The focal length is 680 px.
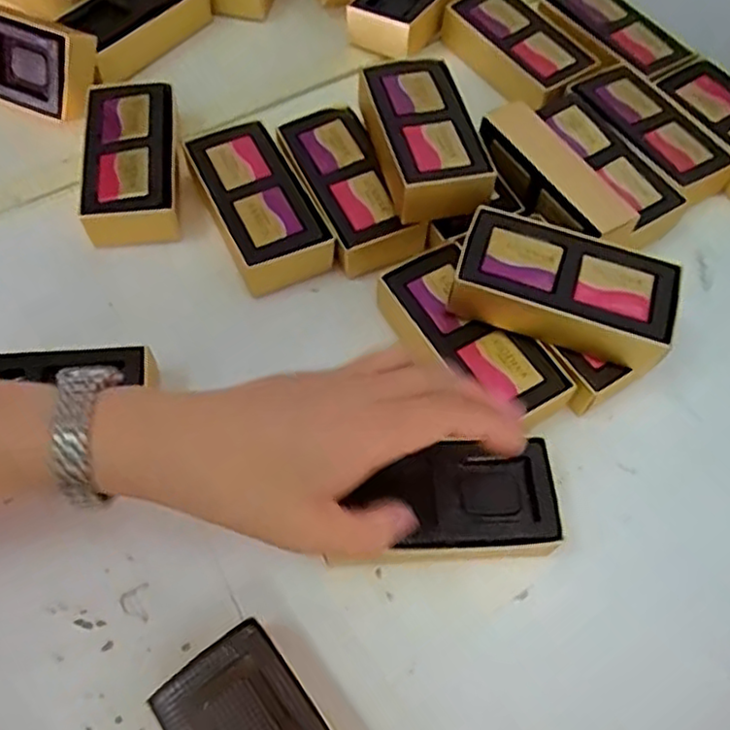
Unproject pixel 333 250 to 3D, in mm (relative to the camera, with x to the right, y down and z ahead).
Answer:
(-19, -69, 412)

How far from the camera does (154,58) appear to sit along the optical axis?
517 millimetres

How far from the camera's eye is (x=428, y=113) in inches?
16.29

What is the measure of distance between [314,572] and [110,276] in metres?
0.222

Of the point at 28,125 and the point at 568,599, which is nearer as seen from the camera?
the point at 568,599

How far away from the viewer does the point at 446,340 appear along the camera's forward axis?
1.232ft

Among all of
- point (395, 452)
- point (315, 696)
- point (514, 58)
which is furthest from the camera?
point (514, 58)

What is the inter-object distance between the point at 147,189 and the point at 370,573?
0.262 m

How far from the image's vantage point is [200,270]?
417 mm

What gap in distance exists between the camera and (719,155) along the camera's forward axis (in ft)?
1.498

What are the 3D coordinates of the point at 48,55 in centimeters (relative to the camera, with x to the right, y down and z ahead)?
(-20.8, -20.3, 44.8)

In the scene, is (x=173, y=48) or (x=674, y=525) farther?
(x=173, y=48)

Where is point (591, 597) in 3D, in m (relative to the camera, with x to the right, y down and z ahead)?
(0.113, 0.116, 0.341)

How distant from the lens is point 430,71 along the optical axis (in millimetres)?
431

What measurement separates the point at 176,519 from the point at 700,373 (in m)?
0.309

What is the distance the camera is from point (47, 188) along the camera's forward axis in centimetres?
45.9

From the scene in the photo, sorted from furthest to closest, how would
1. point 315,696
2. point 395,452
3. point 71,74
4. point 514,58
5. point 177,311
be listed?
point 514,58 → point 71,74 → point 177,311 → point 315,696 → point 395,452

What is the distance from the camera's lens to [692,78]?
0.498 metres

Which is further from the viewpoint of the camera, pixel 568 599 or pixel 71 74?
pixel 71 74

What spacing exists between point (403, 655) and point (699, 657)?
14.3 cm

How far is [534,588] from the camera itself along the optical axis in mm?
340

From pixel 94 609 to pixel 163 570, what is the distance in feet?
0.115

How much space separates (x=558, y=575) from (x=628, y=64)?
373mm
